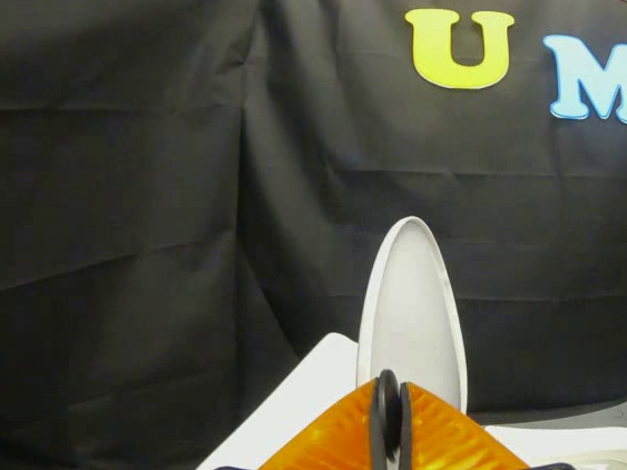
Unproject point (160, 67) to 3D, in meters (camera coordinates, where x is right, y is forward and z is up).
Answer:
(-0.420, 0.789, 0.475)

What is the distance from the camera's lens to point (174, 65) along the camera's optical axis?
0.821 meters

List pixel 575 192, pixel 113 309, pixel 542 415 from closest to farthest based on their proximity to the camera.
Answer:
pixel 113 309 → pixel 575 192 → pixel 542 415

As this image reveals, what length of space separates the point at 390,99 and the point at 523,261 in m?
0.682

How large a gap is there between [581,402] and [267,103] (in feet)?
5.312

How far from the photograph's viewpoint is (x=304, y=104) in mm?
1040

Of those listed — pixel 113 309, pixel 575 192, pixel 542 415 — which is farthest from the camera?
pixel 542 415

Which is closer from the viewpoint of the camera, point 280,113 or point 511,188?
point 511,188

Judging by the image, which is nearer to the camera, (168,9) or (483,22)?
(168,9)

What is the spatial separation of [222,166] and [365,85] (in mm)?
506

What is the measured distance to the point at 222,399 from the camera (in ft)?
3.212

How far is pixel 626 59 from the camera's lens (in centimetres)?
70.0

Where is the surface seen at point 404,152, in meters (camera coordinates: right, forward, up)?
(0.257, 1.008, 0.277)

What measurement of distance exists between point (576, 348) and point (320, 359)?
96.0 cm

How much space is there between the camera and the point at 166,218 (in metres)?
0.879

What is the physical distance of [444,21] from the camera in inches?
35.89

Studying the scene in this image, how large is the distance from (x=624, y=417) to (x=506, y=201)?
1.078 meters

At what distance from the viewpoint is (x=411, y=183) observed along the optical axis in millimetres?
1018

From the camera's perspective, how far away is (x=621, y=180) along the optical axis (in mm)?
779

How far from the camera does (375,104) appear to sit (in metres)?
1.014

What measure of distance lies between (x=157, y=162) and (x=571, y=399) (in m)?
1.570

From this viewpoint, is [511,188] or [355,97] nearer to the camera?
[511,188]

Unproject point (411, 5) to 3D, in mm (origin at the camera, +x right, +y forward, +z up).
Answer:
(264, 936, 862)
